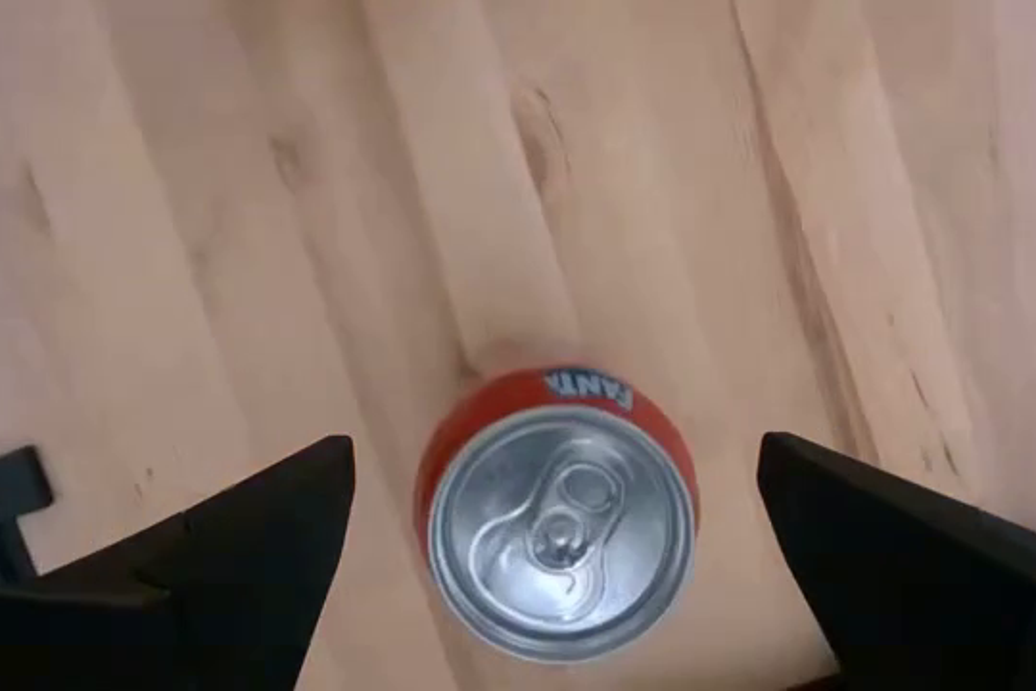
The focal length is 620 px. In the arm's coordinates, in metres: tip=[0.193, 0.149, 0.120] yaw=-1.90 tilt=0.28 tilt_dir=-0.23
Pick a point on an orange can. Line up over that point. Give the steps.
Orange can: pixel (559, 523)
Going straight down, the gripper lands at: (563, 443)
Error right in the picture ≈ -0.001 m
Error up in the picture ≈ -0.015 m
Picture right, in the arm's axes = (cos(yaw), sin(yaw)) = (cos(-1.90), sin(-1.90)) = (-0.323, -0.946)
Picture up, in the arm's axes = (-sin(yaw), cos(yaw)) = (0.946, -0.323)
Move = error right * picture right + error up * picture up = -0.001 * (-0.323, -0.946) + (-0.015) * (0.946, -0.323) = (-0.014, 0.006) m
New position = tip + move = (0.193, 0.149) + (-0.014, 0.006) = (0.179, 0.155) m
Distance to move = sqrt((-0.014)^2 + 0.006^2) = 0.015 m
Lined up before moving (within 0.02 m)? 0.015 < 0.02, so yes
